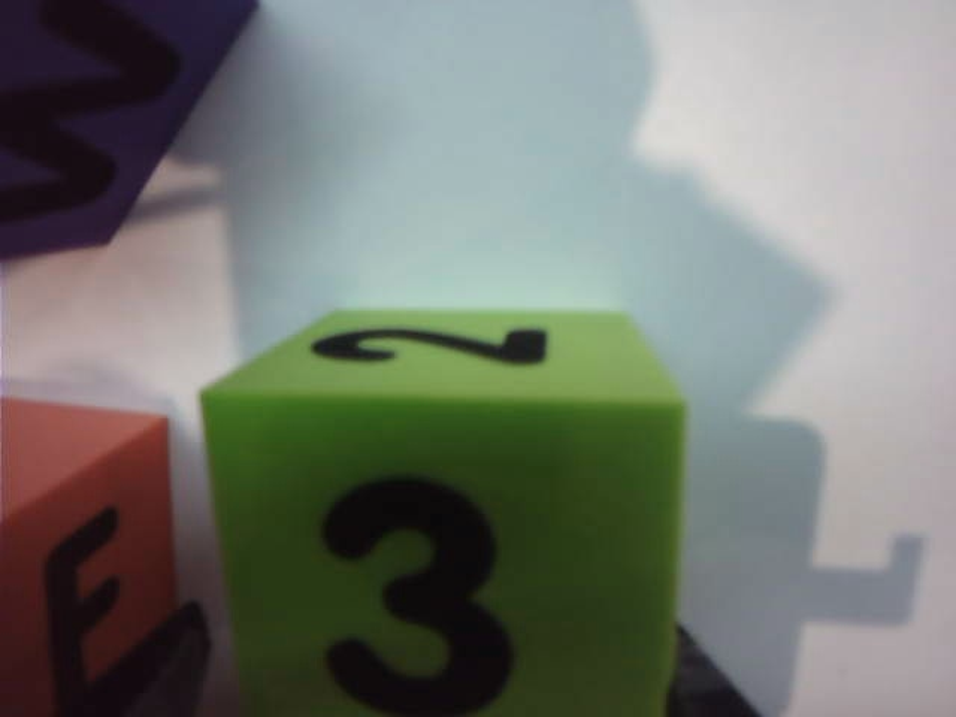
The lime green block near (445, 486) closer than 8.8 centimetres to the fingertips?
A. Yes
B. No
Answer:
A. Yes
